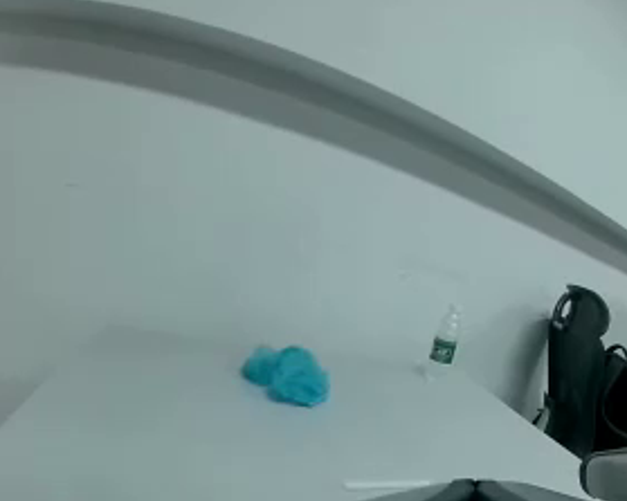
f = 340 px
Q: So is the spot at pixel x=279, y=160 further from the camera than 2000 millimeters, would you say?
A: No.
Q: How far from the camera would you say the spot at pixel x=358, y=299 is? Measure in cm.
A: The spot at pixel x=358, y=299 sits about 109.2 centimeters away.
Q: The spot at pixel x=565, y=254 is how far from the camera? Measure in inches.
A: Looks like 47.0 inches.
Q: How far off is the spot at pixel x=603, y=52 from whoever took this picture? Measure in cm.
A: I'd estimate 100.9 centimeters.
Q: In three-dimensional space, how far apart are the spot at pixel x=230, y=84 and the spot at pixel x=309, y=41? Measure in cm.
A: Just about 25.0 centimeters.
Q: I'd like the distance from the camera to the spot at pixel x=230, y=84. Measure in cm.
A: Looks like 99.7 centimeters.
